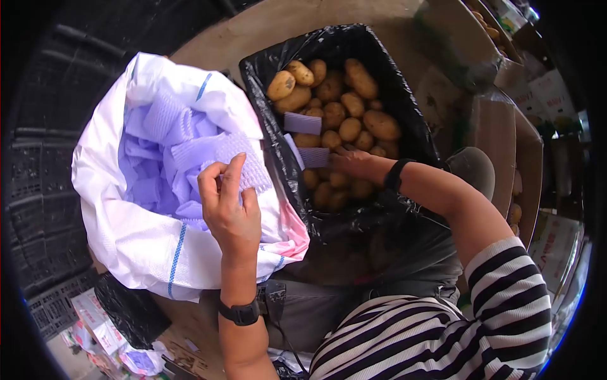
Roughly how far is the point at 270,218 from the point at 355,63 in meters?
0.463

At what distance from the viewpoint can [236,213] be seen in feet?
0.635

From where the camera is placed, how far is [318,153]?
1.701ft

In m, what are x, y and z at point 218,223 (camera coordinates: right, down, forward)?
(-0.087, 0.030, 0.192)

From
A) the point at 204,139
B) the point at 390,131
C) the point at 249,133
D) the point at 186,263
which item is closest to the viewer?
the point at 186,263

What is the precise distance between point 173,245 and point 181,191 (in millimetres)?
128

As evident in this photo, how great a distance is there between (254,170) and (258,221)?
0.063 meters

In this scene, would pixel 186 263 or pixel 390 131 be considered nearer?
pixel 186 263

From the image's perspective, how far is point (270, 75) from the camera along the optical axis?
392 millimetres

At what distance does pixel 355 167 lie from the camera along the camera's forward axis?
0.419 m

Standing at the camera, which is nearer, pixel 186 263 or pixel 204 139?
pixel 186 263

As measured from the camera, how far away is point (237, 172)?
20.2 centimetres

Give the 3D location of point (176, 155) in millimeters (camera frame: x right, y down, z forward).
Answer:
(-206, -66, 272)

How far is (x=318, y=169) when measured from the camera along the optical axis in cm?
54.2

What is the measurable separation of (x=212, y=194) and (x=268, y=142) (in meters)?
0.227

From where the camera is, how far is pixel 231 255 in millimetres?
214

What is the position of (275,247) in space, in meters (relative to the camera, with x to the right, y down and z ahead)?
(-0.046, 0.096, 0.344)

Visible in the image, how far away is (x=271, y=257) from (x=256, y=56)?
45.3 cm

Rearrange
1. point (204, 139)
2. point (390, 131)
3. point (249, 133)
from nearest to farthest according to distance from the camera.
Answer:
1. point (204, 139)
2. point (249, 133)
3. point (390, 131)

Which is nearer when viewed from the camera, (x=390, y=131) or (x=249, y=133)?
(x=249, y=133)

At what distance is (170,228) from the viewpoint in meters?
0.239

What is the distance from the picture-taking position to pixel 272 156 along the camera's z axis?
0.396m

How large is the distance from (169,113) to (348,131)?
1.389 feet
